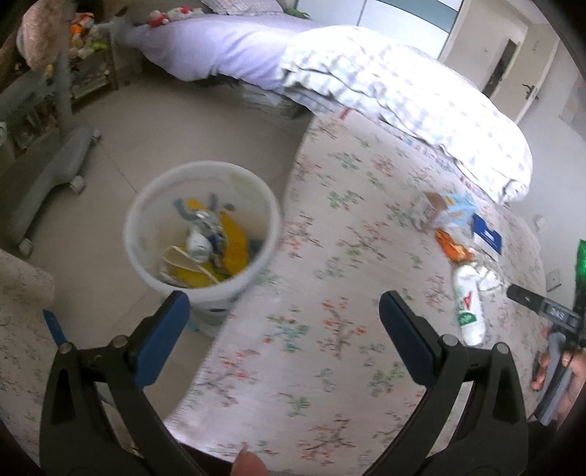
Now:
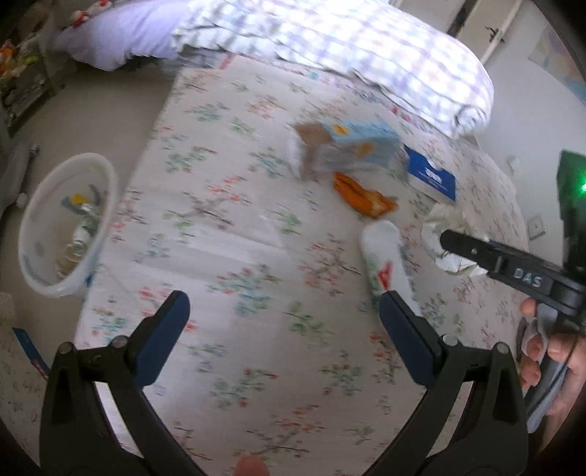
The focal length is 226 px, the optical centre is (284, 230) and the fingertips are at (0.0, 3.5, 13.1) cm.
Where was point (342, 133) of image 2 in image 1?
[451, 202]
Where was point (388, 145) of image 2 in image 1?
[469, 213]
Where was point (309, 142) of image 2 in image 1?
[436, 208]
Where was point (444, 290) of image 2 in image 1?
[491, 316]
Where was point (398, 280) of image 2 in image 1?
[475, 304]
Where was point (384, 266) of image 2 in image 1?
[467, 294]
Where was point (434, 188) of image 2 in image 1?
[489, 245]
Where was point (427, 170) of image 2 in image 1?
[485, 231]
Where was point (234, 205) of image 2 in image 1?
[384, 244]
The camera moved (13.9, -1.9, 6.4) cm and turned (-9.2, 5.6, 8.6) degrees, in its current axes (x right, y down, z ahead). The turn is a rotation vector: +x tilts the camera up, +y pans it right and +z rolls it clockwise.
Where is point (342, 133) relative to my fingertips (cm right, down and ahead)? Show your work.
Match in image 1: (451, 202)
Lens distortion: too large to triangulate
Depth ~ 19.2 cm
Right of the camera ~ 5.5 cm
Down from the camera ~ -9.1 cm
Offset = (right, down, depth) - fingertips = (5.5, -9.1, 19.2) - (0.0, 3.5, 13.1) = (5.5, -12.6, 6.1) cm
Between the fingers? no
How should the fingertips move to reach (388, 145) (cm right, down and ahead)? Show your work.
Match in image 1: (469, 213)
Lens distortion: too large to triangulate
Depth ~ 21.6 cm
Right of the camera ~ 11.4 cm
Down from the camera ~ -9.4 cm
Offset = (right, down, depth) - fingertips = (11.4, -9.4, 21.6) - (0.0, 3.5, 13.1) = (11.4, -12.9, 8.5) cm
Between the fingers? no
